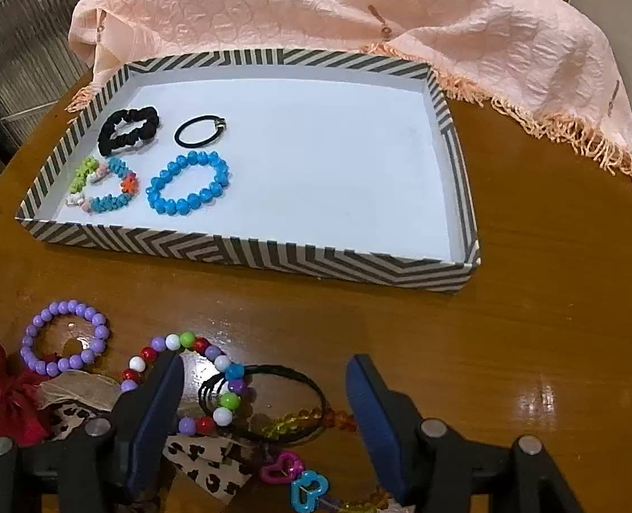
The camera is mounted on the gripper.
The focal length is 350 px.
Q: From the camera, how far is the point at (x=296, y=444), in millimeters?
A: 160
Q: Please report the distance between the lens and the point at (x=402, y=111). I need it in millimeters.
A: 296
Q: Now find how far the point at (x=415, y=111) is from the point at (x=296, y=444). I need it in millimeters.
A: 288
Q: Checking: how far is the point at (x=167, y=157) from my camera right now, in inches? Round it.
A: 10
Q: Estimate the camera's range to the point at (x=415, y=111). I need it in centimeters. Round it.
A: 30
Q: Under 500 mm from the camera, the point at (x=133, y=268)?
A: yes
